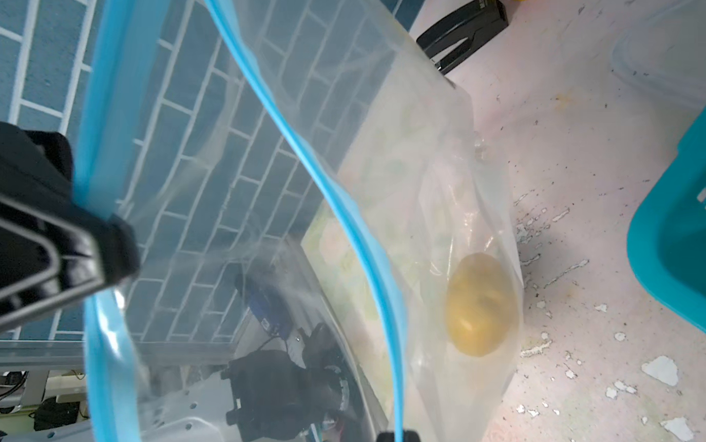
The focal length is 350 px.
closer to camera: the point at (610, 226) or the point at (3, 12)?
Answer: the point at (610, 226)
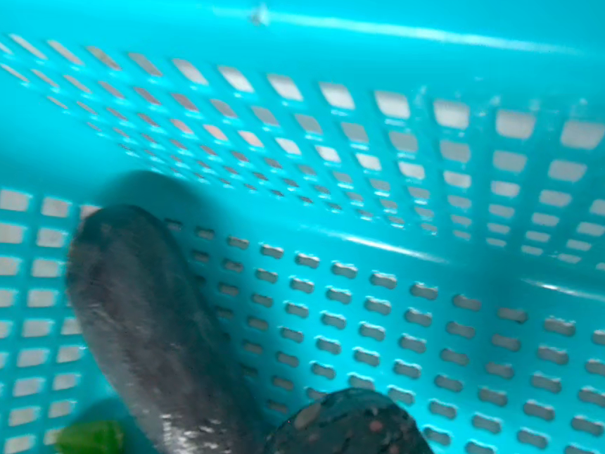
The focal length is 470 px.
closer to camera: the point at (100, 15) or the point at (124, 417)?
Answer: the point at (100, 15)
